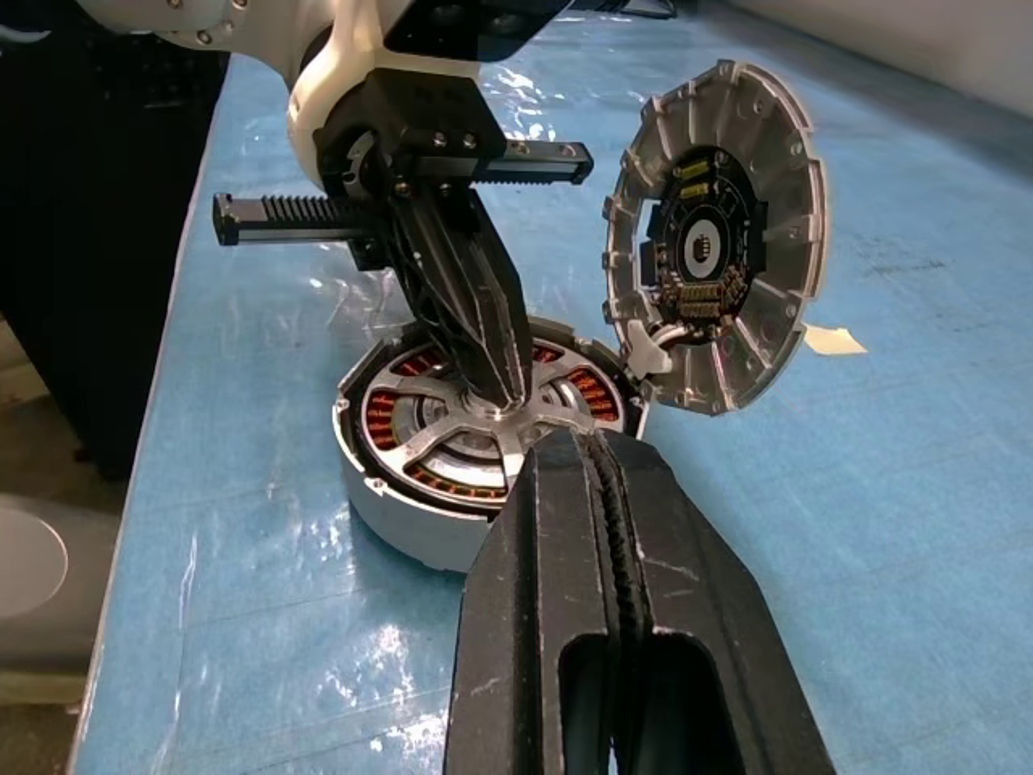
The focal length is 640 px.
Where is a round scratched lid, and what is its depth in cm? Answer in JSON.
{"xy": [715, 210], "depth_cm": 16.4}
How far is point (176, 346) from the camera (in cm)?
25.8
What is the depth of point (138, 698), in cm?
15.5
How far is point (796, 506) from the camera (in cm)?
21.4
